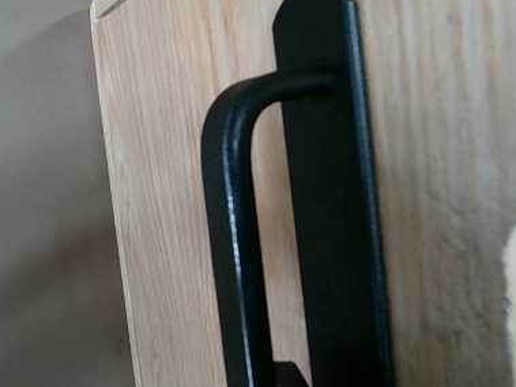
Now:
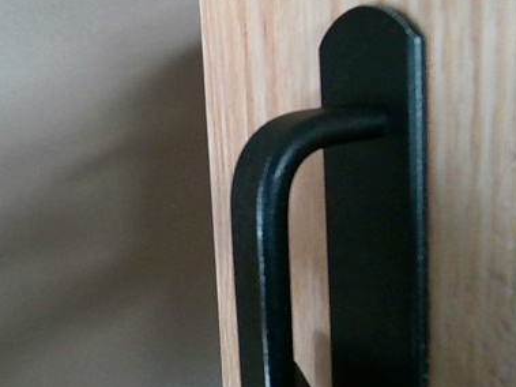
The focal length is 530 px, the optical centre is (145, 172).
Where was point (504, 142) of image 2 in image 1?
moved
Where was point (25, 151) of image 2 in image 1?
out of view
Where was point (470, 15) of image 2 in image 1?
moved
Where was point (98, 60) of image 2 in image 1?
out of view
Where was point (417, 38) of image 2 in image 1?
moved
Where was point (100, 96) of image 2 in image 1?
out of view
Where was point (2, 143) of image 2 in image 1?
out of view
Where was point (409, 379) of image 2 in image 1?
moved
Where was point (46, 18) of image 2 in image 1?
out of view
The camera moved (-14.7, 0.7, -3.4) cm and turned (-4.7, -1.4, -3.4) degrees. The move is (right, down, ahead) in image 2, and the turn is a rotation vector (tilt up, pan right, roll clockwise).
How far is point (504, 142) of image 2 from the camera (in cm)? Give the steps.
In image 1: it moved, so can't triangulate
Depth ~ 9.9 cm
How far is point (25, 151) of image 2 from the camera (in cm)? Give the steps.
In image 1: out of view, so can't triangulate
Depth ~ 33.2 cm
